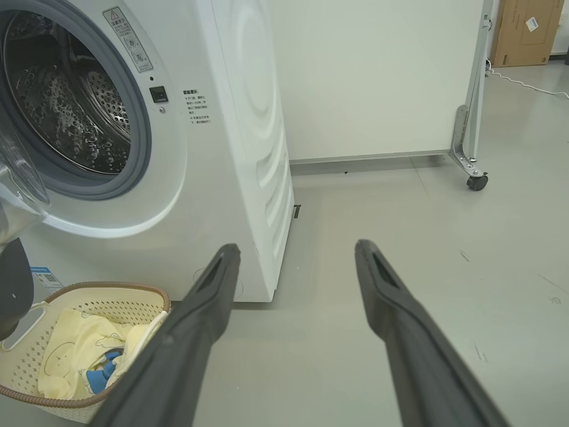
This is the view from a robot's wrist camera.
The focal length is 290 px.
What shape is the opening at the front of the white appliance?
Round
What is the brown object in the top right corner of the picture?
It is a cardboard box.
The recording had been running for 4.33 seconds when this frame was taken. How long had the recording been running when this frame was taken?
4.33 seconds
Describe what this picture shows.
A gripper's two dark fingers reach over a grey floor beside a white front-loading washing machine, with a basket of pale yellow cloth at lower left and a wheeled white panel behind.
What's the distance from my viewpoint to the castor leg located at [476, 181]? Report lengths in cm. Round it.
94 cm.
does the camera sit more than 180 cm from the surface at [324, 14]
Nope.
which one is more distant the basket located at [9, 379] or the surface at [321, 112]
The surface at [321, 112].
